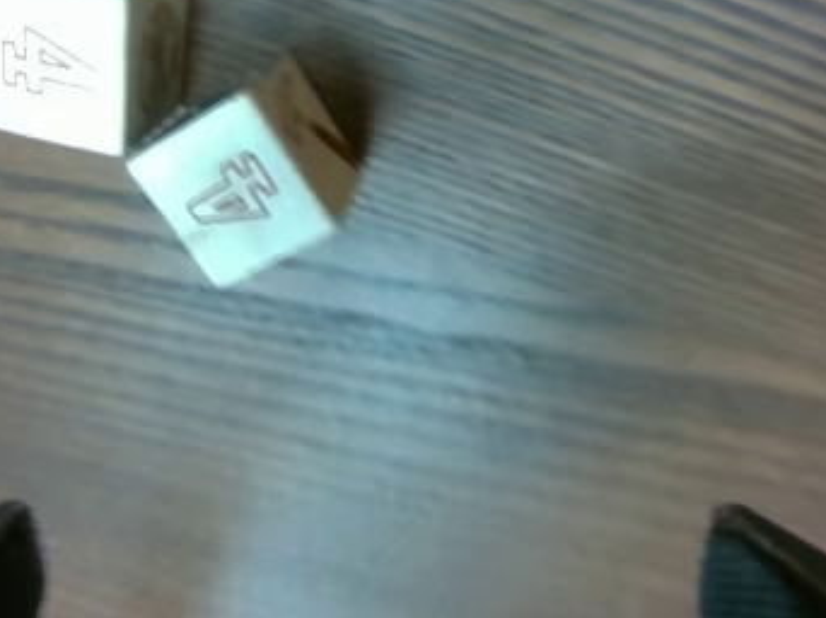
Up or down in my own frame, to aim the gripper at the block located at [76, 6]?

To aim directly at the block located at [76, 6], the end effector must shift, in its own frame, up.

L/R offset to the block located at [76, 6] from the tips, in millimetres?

Roughly 49 millimetres left for the block located at [76, 6].

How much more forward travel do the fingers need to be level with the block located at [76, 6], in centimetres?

The block located at [76, 6] is 6.4 centimetres ahead.

